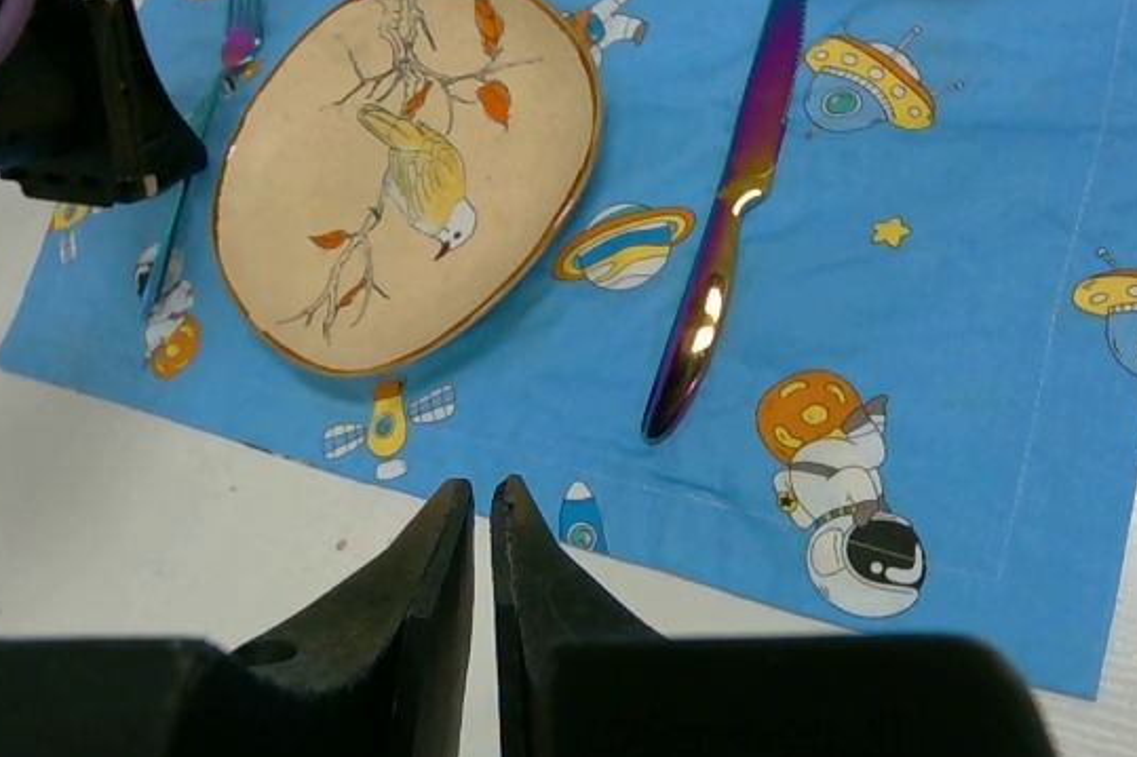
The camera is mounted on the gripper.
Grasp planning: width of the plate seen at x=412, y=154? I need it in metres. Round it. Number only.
0.19
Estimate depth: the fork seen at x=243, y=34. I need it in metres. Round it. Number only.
0.47
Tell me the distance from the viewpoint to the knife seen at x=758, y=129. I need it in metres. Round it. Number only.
0.32
